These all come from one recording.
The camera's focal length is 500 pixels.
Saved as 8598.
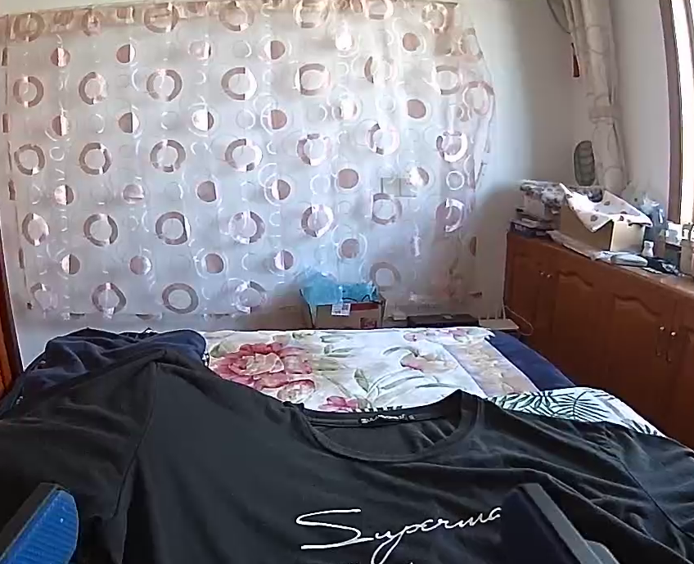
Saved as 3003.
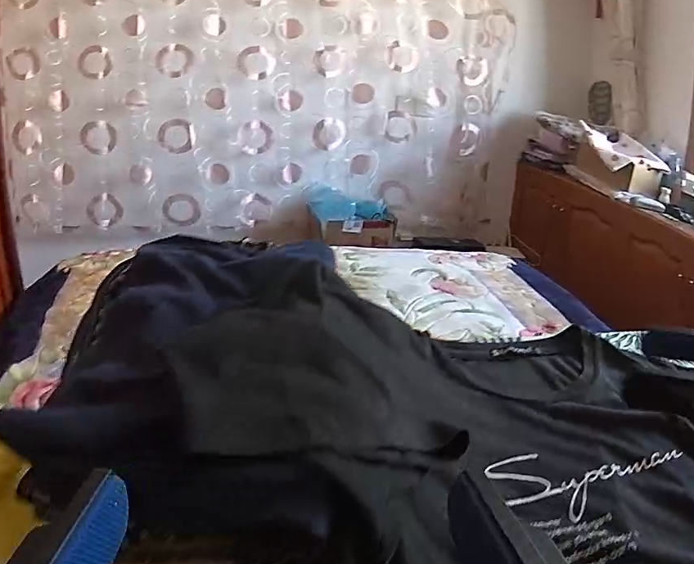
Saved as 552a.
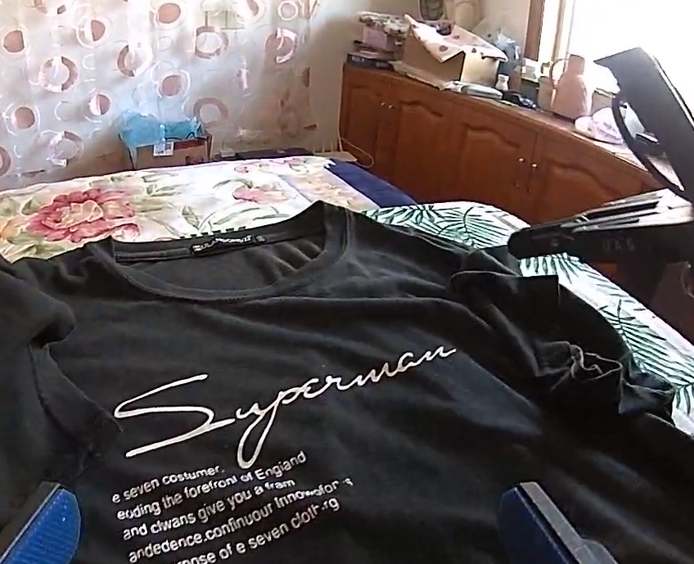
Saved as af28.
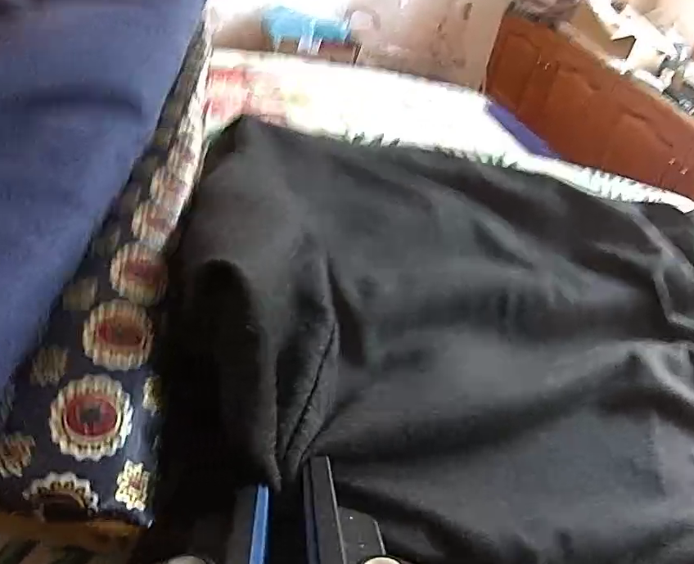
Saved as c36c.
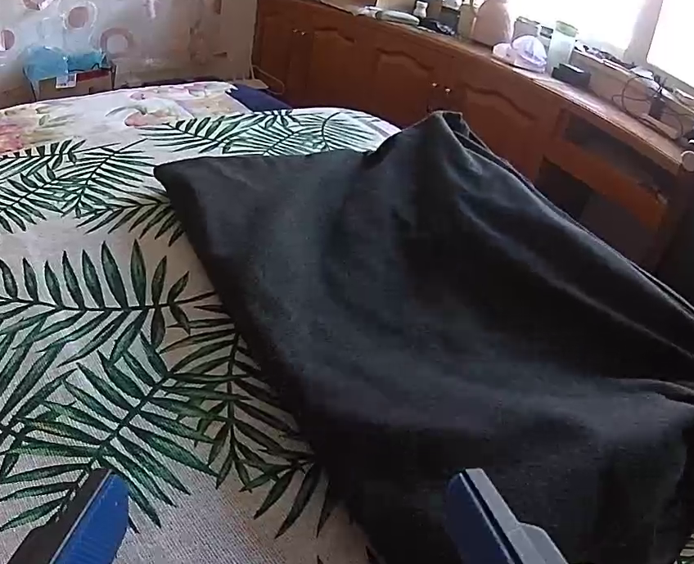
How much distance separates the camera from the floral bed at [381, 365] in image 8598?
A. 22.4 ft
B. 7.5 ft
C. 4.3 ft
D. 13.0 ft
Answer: C
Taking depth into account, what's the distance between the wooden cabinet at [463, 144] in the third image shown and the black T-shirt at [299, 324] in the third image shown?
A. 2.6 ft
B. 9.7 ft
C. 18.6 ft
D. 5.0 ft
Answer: D
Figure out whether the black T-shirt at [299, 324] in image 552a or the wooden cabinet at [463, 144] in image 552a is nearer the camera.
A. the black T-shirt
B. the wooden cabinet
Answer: A
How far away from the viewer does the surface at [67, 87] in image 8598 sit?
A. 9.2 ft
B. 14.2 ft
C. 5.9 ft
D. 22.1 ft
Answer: C
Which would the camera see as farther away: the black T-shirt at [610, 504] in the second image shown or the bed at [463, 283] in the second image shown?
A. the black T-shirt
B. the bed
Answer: B
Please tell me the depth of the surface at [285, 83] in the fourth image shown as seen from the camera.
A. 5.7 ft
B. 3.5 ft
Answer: B
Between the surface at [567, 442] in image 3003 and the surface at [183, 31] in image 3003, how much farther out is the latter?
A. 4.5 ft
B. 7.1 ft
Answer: A
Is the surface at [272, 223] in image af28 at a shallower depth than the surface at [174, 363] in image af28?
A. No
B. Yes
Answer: A
